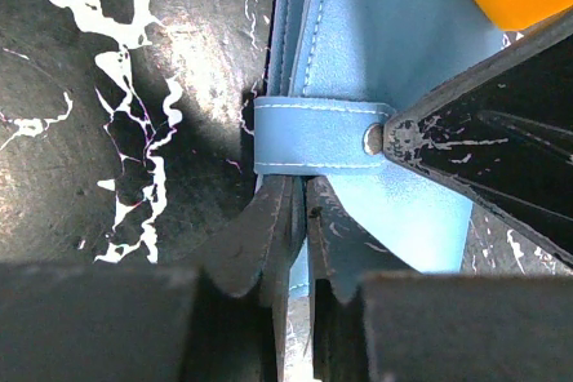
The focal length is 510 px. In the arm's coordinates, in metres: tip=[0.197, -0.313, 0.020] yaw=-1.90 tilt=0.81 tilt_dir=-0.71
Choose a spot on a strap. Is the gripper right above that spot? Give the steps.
Strap: pixel (306, 136)
Where the gripper would land: (297, 183)
Gap right in the image: about -0.001 m
Gap up in the image: about 0.015 m
Image right, in the arm's axes = (cos(yaw), sin(yaw)) = (cos(-1.90), sin(-1.90)) = (-0.323, -0.946)
Image up, in the arm's axes = (-sin(yaw), cos(yaw)) = (0.946, -0.323)
Move = gap right * image right + gap up * image up = -0.001 * (-0.323, -0.946) + 0.015 * (0.946, -0.323) = (0.015, -0.004) m
New position = tip + move = (0.197, -0.313) + (0.015, -0.004) = (0.212, -0.317) m
Distance to move = sqrt(0.015^2 + (-0.004)^2) = 0.016 m
Lined up (within 0.02 m)? 0.016 < 0.02, so yes
